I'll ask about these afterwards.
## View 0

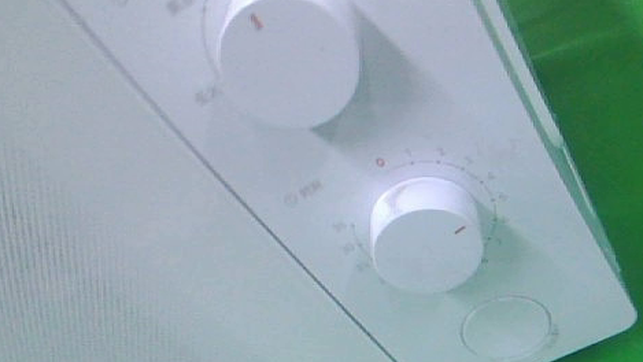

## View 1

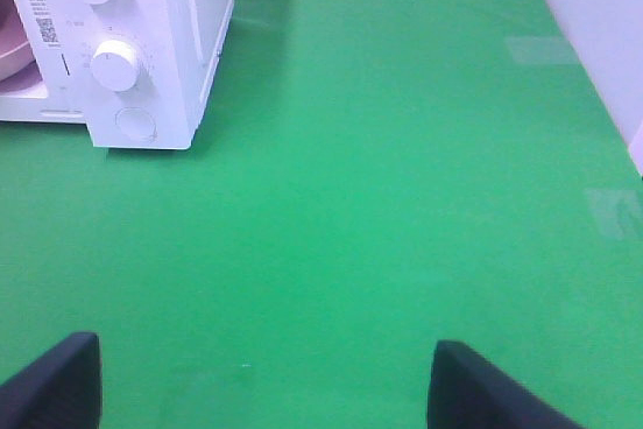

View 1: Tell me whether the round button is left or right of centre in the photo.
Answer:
left
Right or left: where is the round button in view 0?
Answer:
right
